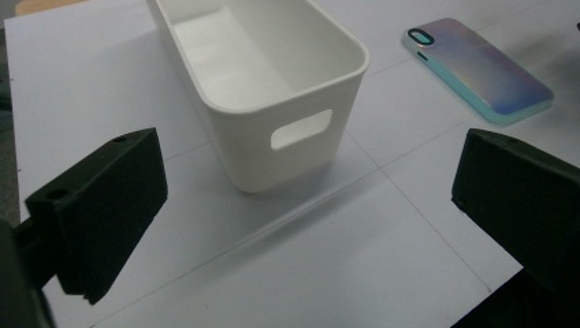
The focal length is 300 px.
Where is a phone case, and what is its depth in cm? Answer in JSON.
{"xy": [479, 67], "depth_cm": 29.3}
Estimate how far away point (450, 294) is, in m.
0.185
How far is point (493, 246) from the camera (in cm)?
20.3
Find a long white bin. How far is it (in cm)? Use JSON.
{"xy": [260, 146], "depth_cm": 16.8}
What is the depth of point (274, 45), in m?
0.286
